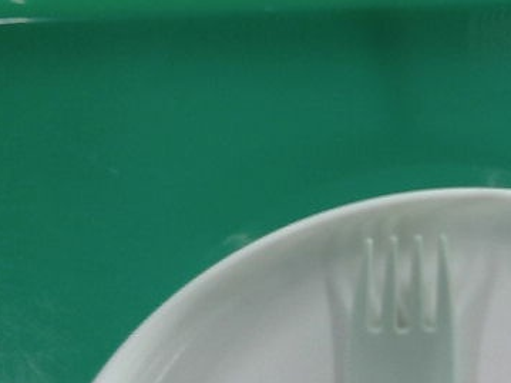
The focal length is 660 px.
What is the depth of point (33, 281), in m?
0.155
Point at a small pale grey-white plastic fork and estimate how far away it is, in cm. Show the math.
Location: (402, 366)
Endpoints: (346, 361), (454, 361)
Size in the image = 454 - 346 = 108 px
True size ~ 2.4 cm
Depth = focal length * true size / size in the image = 660 * 2.4 / 108 = 14.7 cm
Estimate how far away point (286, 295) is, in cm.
14.5
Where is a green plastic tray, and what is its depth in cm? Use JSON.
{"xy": [167, 59], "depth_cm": 15.1}
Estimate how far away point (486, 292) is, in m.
0.149
